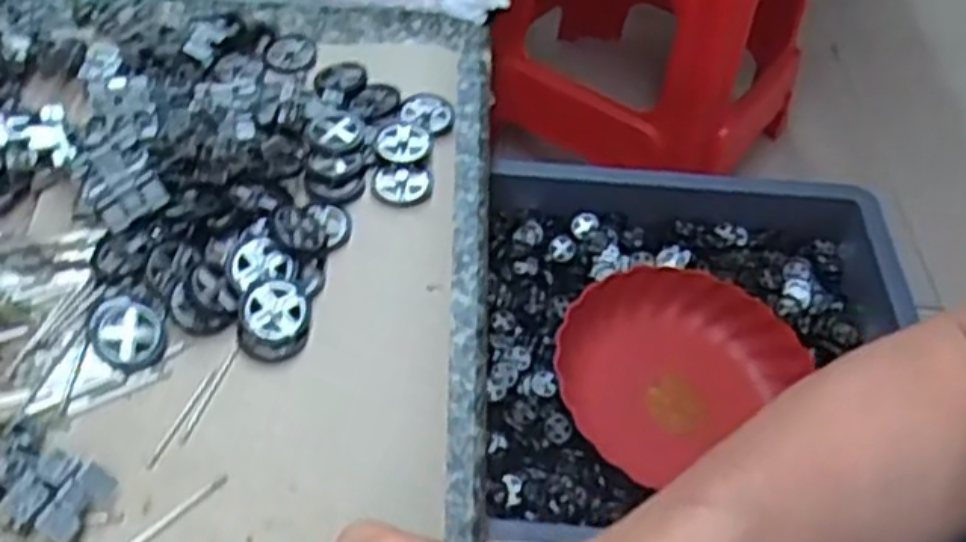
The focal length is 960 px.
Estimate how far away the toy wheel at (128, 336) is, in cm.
37.1
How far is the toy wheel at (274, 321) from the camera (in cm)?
38.0
